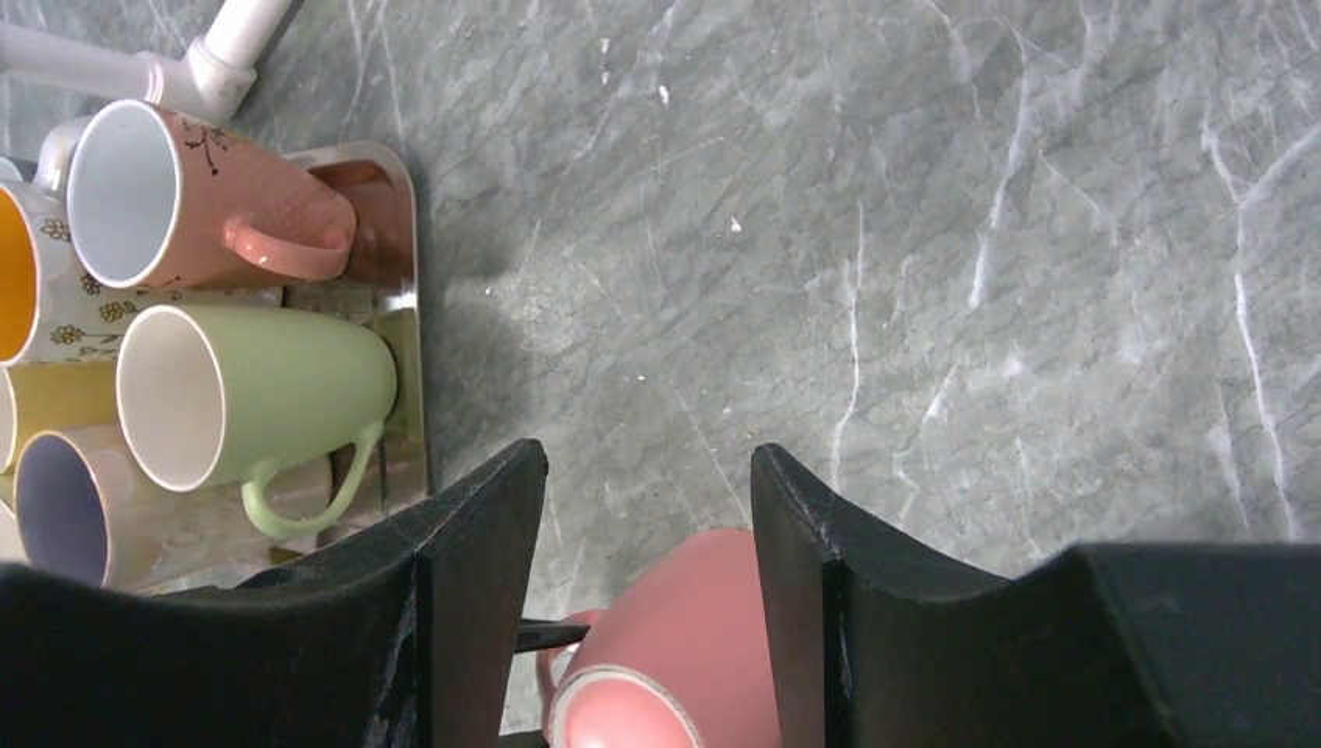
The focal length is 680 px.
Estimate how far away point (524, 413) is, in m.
0.340
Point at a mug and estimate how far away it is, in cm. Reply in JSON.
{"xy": [254, 388], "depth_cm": 28.5}
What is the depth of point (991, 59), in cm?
23.9
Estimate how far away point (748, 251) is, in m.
0.283
